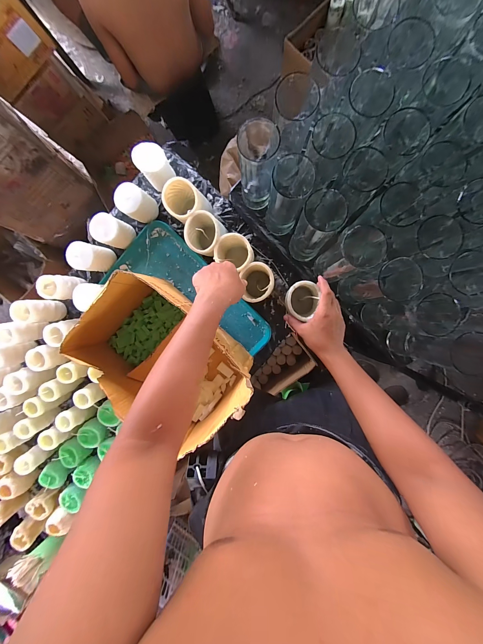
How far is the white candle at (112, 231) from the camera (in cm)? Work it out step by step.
Edge pixels: (89, 220), (130, 243)
Actual size ≈ 11.9 cm
Size in pixels = √((130 - 89)² + (243 - 220)²) = 47 px
Focal length ≈ 250 px
Depth = focal length × actual size / size in pixels = 250 × 11.9 / 47 = 63.3 cm
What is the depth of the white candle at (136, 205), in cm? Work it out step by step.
Edge pixels: (115, 190), (157, 217)
Actual size ≈ 12.3 cm
Size in pixels = √((157 - 115)² + (217 - 190)²) = 50 px
Depth = focal length × actual size / size in pixels = 250 × 12.3 / 50 = 61.5 cm
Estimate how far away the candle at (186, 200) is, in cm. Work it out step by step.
Edge pixels: (177, 176), (212, 213)
Actual size ≈ 12.2 cm
Size in pixels = √((212 - 177)² + (213 - 176)²) = 51 px
Depth = focal length × actual size / size in pixels = 250 × 12.2 / 51 = 59.8 cm
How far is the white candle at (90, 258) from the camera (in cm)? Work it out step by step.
Edge pixels: (65, 251), (114, 263)
Actual size ≈ 13.1 cm
Size in pixels = √((114 - 65)² + (263 - 251)²) = 50 px
Depth = focal length × actual size / size in pixels = 250 × 13.1 / 50 = 65.5 cm
